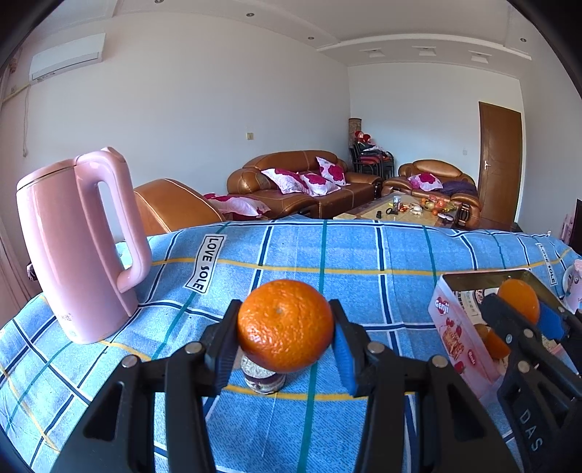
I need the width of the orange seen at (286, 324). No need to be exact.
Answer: The orange seen at (286, 324): about 43 millimeters.
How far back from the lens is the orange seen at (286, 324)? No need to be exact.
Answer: The camera is 89 millimeters from the orange seen at (286, 324).
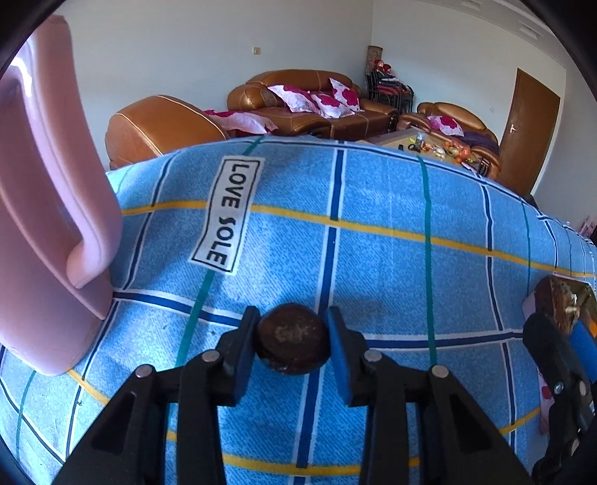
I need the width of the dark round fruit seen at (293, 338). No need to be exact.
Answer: The dark round fruit seen at (293, 338): about 33 millimeters.
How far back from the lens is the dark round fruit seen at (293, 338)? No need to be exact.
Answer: The camera is 97 millimeters from the dark round fruit seen at (293, 338).
